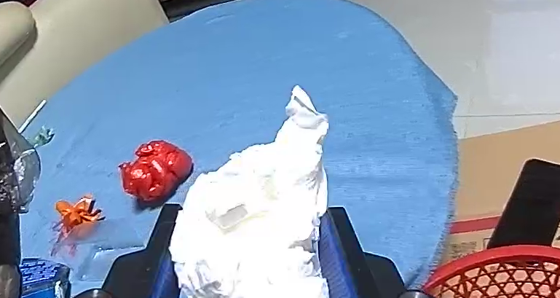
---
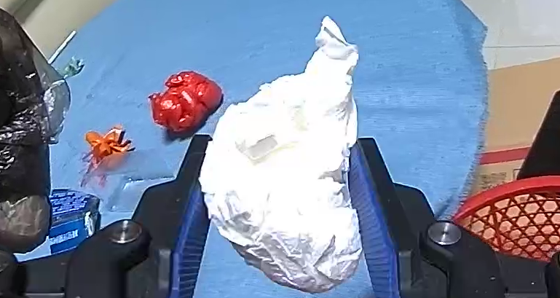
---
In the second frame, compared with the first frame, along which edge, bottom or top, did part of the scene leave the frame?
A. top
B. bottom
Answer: A.
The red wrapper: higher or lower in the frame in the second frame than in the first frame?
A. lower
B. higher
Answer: B.
